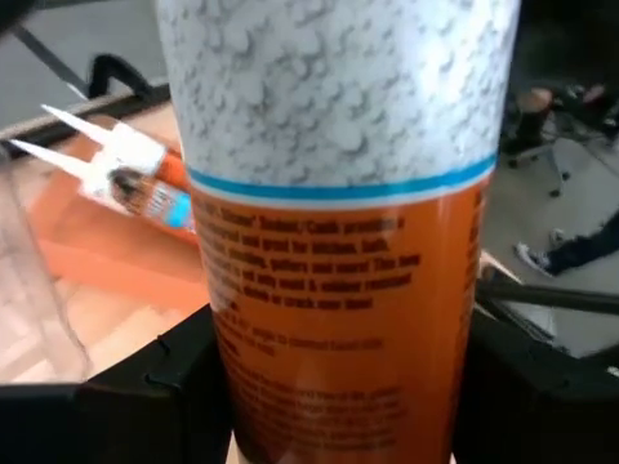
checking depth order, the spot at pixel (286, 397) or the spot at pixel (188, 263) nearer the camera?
The spot at pixel (286, 397)
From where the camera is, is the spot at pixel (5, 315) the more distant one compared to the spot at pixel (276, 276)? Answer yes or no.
Yes
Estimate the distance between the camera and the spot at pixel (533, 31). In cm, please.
10.8 cm
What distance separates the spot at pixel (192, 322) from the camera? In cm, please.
8.2 cm
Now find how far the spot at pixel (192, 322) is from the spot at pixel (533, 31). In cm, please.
11.0 cm
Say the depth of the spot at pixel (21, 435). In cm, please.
3.4 cm
